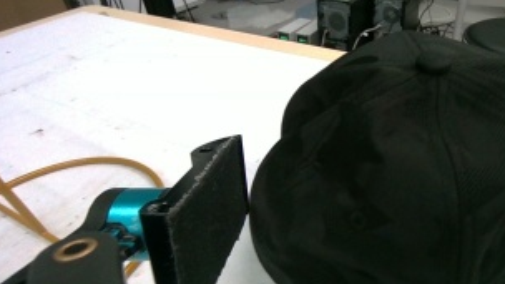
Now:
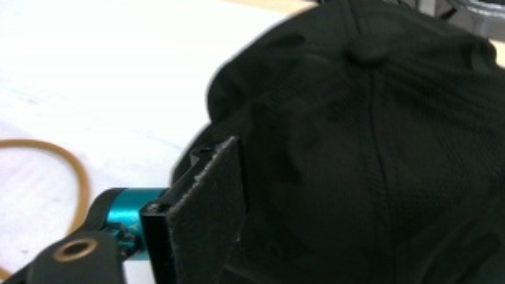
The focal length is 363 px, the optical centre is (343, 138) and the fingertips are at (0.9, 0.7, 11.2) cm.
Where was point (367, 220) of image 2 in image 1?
[437, 193]
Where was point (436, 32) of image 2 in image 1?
[483, 55]
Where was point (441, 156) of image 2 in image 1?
[497, 147]
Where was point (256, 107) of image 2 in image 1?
[344, 105]
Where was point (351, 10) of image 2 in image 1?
[412, 40]
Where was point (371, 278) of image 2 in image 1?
[439, 251]
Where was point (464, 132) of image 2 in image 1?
out of view
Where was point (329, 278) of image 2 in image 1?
[402, 249]
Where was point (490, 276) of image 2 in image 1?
out of view
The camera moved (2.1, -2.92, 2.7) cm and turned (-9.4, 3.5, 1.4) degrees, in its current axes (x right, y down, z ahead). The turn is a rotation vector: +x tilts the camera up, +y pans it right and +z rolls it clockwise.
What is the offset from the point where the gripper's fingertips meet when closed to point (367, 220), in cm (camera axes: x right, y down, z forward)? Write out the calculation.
Same point in image 1: (437, 193)
Lens distortion: small
Corrected for the turn = (437, 193) rotated by (9.4, -3.5, -1.4) degrees = (413, 131)
Shift in y = 131 - 220 = -89 px
Pixels from centre = 131 - 138 = -7 px
Depth = (focal length × move down - pixels from centre × move ahead) / shift = (363 × (-2.92) - (-7) × 2.7) / (-89) = (-1059.96 - (-18.9)) / (-89) = -1041.06 / (-89) = 11.7 cm
Right of the camera = (x - centre x) × depth / focal length = (367 - 343) × 11.7 / 363 = 0.8 cm
Down from the camera = (y - centre y) × depth / focal length = (220 - 138) × 11.7 / 363 = 2.6 cm
Offset = (right, down, depth) - fingertips = (0.8, 2.6, 11.7) - (0.9, 0.7, 11.2) = (-0.1, 1.9, 0.5) cm
Is that point where the fingertips would close? no
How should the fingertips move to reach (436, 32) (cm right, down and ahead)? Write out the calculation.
Same point in image 1: (483, 55)
Lens distortion: small
Corrected for the turn = (483, 55) rotated by (9.4, -3.5, -1.4) degrees = (462, -11)
Shift in y = -11 - 32 = -43 px
Pixels from centre = -11 - 138 = -149 px
Depth = (focal length × move down - pixels from centre × move ahead) / shift = (363 × (-2.92) - (-149) × 2.7) / (-43) = (-1059.96 - (-402.3)) / (-43) = -657.66 / (-43) = 15.3 cm
Right of the camera = (x - centre x) × depth / focal length = (436 - 343) × 15.3 / 363 = 3.9 cm
Down from the camera = (y - centre y) × depth / focal length = (32 - 138) × 15.3 / 363 = -4.5 cm
Offset = (right, down, depth) - fingertips = (3.9, -4.5, 15.3) - (0.9, 0.7, 11.2) = (3.0, -5.2, 4.1) cm
Is that point where the fingertips would close? no
